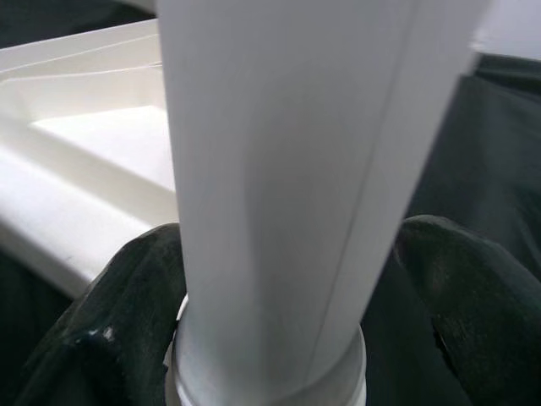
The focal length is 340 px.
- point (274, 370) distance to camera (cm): 6.6
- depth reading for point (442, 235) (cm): 7.8
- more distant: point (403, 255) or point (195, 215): point (403, 255)
